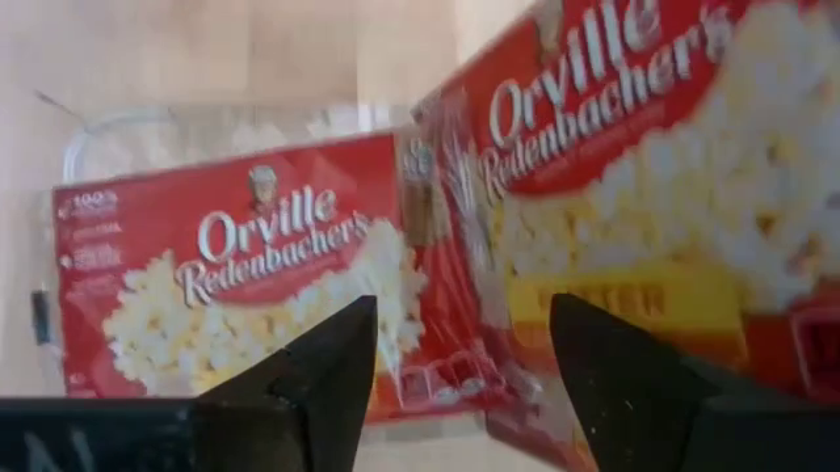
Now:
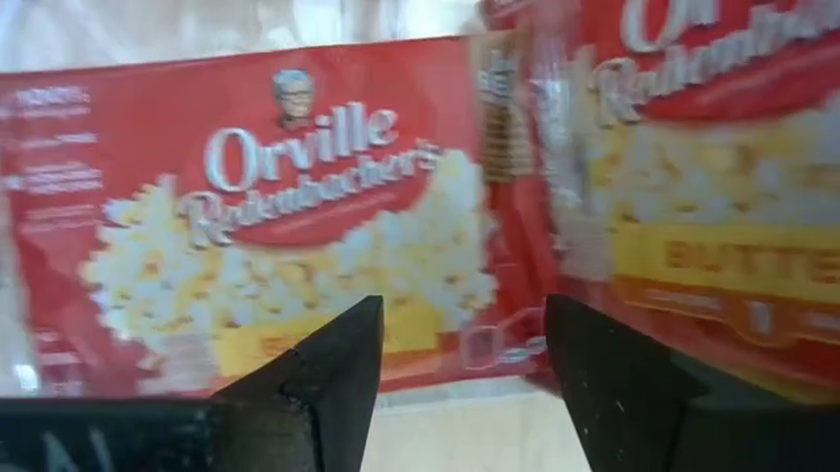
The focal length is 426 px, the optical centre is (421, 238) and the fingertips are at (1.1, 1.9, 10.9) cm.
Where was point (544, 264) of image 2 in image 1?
[467, 313]
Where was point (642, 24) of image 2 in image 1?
[499, 122]
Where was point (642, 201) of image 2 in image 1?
[517, 258]
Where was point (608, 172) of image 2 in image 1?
[495, 237]
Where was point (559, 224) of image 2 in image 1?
[475, 280]
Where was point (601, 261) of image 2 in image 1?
[502, 310]
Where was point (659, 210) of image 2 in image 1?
[528, 265]
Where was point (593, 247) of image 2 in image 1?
[496, 298]
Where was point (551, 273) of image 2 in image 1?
[474, 321]
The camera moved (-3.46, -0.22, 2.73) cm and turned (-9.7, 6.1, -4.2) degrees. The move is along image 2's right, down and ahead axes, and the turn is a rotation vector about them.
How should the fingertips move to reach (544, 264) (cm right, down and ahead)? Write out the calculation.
Same point in image 1: (467, 313)
Lens distortion: small
Without the rotation = (467, 313) rotated by (9.7, -6.1, 4.2) degrees = (418, 241)
Parallax in x = 418 - 544 = -126 px
Pixels from centre = 418 - 421 = -3 px
Depth = (focal length * move right - pixels from centre * move ahead) / parallax = (426 * (-3.46) - (-3) * 2.73) / (-126) = (-1473.96 - (-8.19)) / (-126) = -1465.77 / (-126) = 11.6 cm
Right of the camera = (x - centre x) * depth / focal length = (544 - 421) * 11.6 / 426 = 3.3 cm
Down from the camera = (y - centre y) * depth / focal length = (264 - 238) * 11.6 / 426 = 0.7 cm
Offset = (right, down, depth) - fingertips = (3.3, 0.7, 11.6) - (1.1, 1.9, 10.9) = (2.2, -1.2, 0.7) cm
Between the fingers? maybe
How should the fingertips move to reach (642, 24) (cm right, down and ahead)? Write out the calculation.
Same point in image 1: (499, 122)
Lens distortion: small
Without the rotation = (499, 122) rotated by (9.7, -6.1, 4.2) degrees = (468, 47)
Parallax in x = 468 - 642 = -174 px
Pixels from centre = 468 - 421 = 47 px
Depth = (focal length * move right - pixels from centre * move ahead) / parallax = (426 * (-3.46) - 47 * 2.73) / (-174) = (-1473.96 - 128.31) / (-174) = -1602.27 / (-174) = 9.2 cm
Right of the camera = (x - centre x) * depth / focal length = (642 - 421) * 9.2 / 426 = 4.8 cm
Down from the camera = (y - centre y) * depth / focal length = (24 - 238) * 9.2 / 426 = -4.6 cm
Offset = (right, down, depth) - fingertips = (4.8, -4.6, 9.2) - (1.1, 1.9, 10.9) = (3.7, -6.5, -1.7) cm
Between the fingers? no
